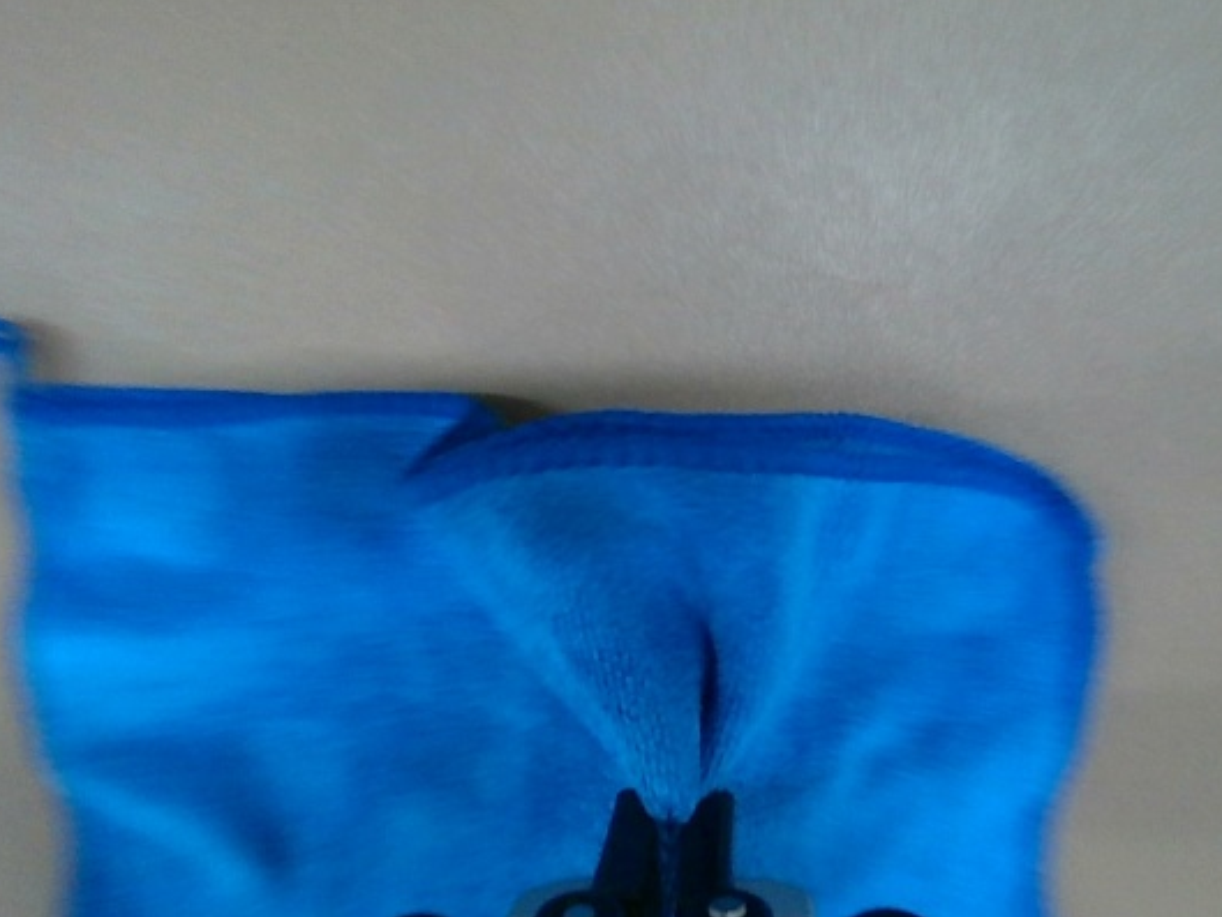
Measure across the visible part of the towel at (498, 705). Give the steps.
Actual span ~ 21.7 cm
Opposite edges: (21, 654), (1067, 766)
Span in the image = sqrt((1067 - 21)**2 + (766 - 654)**2) = 1052 px
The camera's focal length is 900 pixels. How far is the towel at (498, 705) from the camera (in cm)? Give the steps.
Depth = focal length * actual span / span in the image = 900 * 21.7 / 1052 = 18.6 cm
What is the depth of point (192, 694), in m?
0.185
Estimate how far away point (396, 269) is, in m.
0.175
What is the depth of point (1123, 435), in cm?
18.1
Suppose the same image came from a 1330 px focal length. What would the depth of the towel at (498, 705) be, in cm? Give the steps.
Depth = focal length * actual span / span in the image = 1330 * 21.7 / 1052 = 27.4 cm
